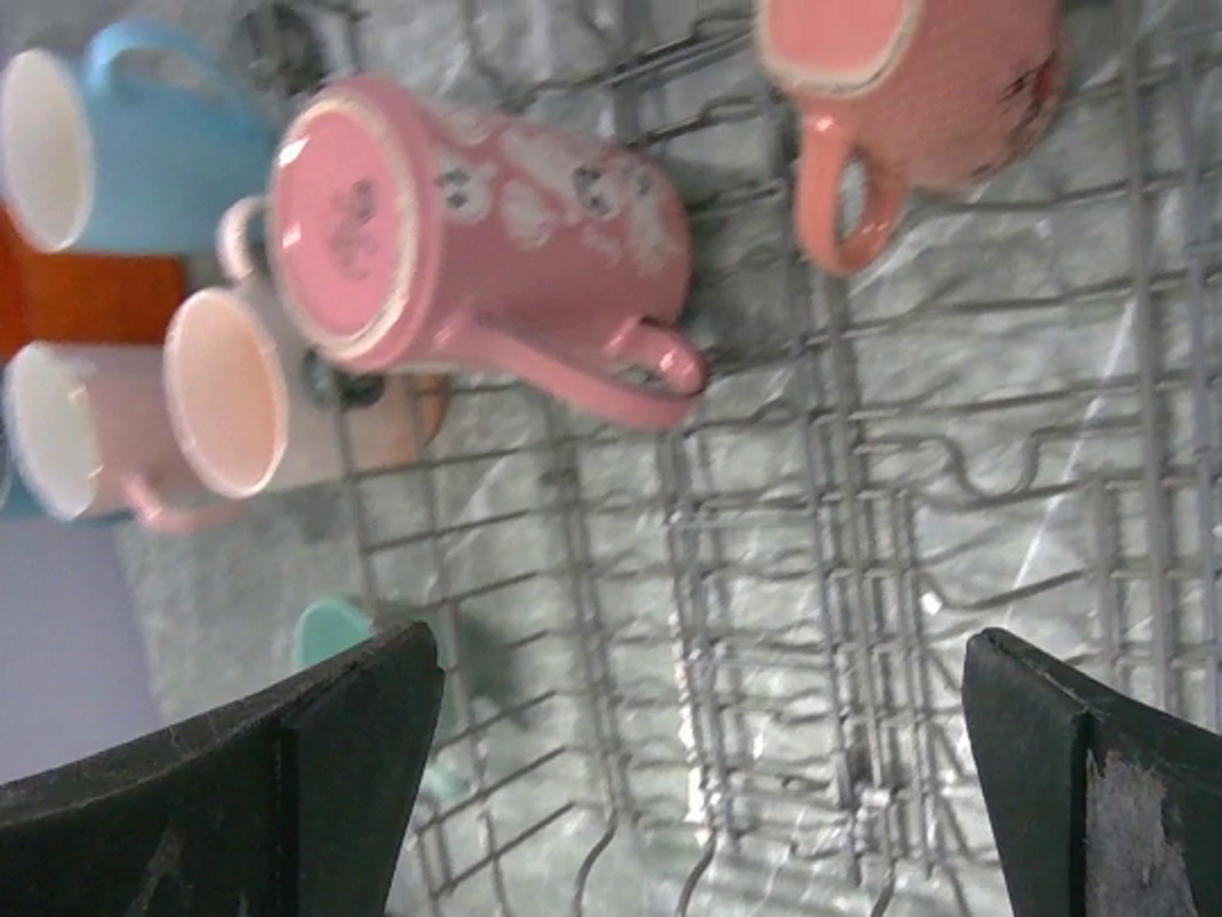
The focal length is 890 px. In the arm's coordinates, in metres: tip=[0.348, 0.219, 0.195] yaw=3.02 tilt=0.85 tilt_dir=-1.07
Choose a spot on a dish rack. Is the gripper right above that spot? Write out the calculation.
Dish rack: at (1116, 417)
Spot straight below the gripper: (1023, 489)
Offset right in the picture ≈ 0.027 m
Offset up in the picture ≈ 0.025 m
Picture right, in the arm's axes = (cos(yaw), sin(yaw)) = (cos(3.02), sin(3.02)) = (-0.993, 0.121)
Picture up, in the arm's axes = (-sin(yaw), cos(yaw)) = (-0.121, -0.993)
Move = offset right × picture right + offset up × picture up = 0.027 × (-0.993, 0.121) + 0.025 × (-0.121, -0.993) = (-0.030, -0.022) m
Goal = tip + move = (0.348, 0.219) + (-0.030, -0.022) = (0.318, 0.197) m
Length of the move = √((-0.030)² + (-0.022)²) = 0.037 m
Lined up (within 0.02 m)? 0.037 ≥ 0.02, so no
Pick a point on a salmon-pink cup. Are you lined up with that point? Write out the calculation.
Salmon-pink cup: at (449, 236)
Spot straight below the gripper: (1023, 489)
Offset right in the picture ≈ -0.130 m
Offset up in the picture ≈ 0.076 m
Picture right, in the arm's axes = (cos(yaw), sin(yaw)) = (cos(3.02), sin(3.02)) = (-0.993, 0.121)
Picture up, in the arm's axes = (-sin(yaw), cos(yaw)) = (-0.121, -0.993)
Move = offset right × picture right + offset up × picture up = -0.130 × (-0.993, 0.121) + 0.076 × (-0.121, -0.993) = (0.120, -0.091) m
Goal = tip + move = (0.348, 0.219) + (0.120, -0.091) = (0.468, 0.128) m
Length of the move = √(0.120² + (-0.091)²) = 0.151 m
Lined up (within 0.02 m)? 0.151 ≥ 0.02, so no
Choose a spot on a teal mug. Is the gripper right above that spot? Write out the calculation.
Teal mug: at (121, 159)
Spot straight below the gripper: (1023, 489)
Offset right in the picture ≈ -0.369 m
Offset up in the picture ≈ 0.123 m
Picture right, in the arm's axes = (cos(yaw), sin(yaw)) = (cos(3.02), sin(3.02)) = (-0.993, 0.121)
Picture up, in the arm's axes = (-sin(yaw), cos(yaw)) = (-0.121, -0.993)
Move = offset right × picture right + offset up × picture up = -0.369 × (-0.993, 0.121) + 0.123 × (-0.121, -0.993) = (0.352, -0.167) m
Goal = tip + move = (0.348, 0.219) + (0.352, -0.167) = (0.700, 0.052) m
Length of the move = √(0.352² + (-0.167)²) = 0.390 m
Lined up (within 0.02 m)? 0.390 ≥ 0.02, so no
